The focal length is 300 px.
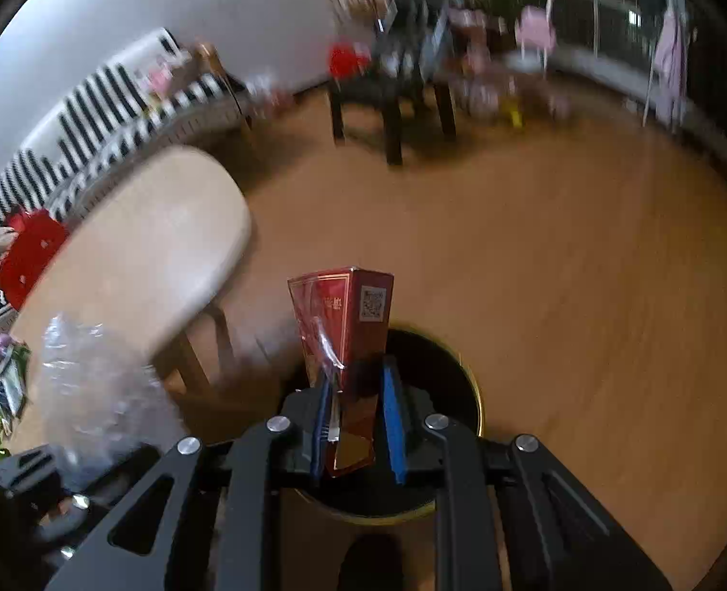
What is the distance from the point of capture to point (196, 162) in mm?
338

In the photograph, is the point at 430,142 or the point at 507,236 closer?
the point at 507,236

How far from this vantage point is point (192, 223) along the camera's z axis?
0.792ft

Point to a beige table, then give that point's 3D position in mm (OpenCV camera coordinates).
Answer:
(155,250), at (-204, -44, 234)

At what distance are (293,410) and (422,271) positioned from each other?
25.30 inches

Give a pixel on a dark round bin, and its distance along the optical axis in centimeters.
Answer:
(471, 389), 28.9 centimeters

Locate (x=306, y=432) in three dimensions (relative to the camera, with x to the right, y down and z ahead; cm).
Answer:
(-1.7, 4.2, 8.3)

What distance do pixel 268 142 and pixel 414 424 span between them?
1.599 m

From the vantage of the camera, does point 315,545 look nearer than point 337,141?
Yes

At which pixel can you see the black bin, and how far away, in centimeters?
(452,365), 31.8 centimeters

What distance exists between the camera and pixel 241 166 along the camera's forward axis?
4.064 feet

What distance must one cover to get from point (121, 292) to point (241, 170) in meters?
1.210

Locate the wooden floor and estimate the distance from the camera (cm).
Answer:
(548, 269), 64.1 cm

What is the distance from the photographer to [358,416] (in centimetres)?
12.1

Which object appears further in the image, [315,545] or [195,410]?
[315,545]

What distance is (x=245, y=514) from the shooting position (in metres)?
0.048

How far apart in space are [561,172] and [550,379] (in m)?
0.803

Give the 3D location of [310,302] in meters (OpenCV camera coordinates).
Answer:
(-0.025, 0.003, 0.136)

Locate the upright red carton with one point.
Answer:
[351, 327]

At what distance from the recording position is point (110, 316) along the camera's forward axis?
0.198 metres

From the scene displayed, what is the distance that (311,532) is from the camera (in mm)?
425

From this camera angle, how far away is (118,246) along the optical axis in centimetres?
26.7
